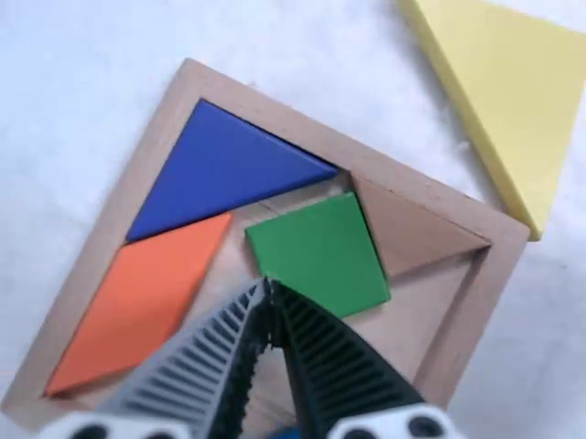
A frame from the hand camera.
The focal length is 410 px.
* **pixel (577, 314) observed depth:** 138 millimeters
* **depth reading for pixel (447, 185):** 141 millimeters
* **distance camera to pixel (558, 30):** 134 millimeters
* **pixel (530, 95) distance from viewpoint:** 136 millimeters
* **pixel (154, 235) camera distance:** 140 millimeters
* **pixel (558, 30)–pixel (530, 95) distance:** 23 millimeters
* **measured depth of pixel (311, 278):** 136 millimeters
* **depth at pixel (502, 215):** 137 millimeters
